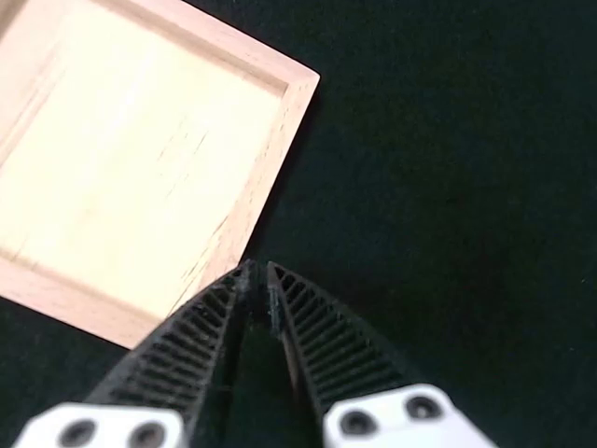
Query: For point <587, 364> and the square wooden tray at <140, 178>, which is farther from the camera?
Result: Point <587, 364>, it's more distant.
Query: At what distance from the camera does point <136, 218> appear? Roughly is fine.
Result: Point <136, 218> sits about 0.15 metres away.
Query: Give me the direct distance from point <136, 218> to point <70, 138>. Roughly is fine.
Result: I'd say 0.04 metres.
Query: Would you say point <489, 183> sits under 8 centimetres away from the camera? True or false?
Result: False.
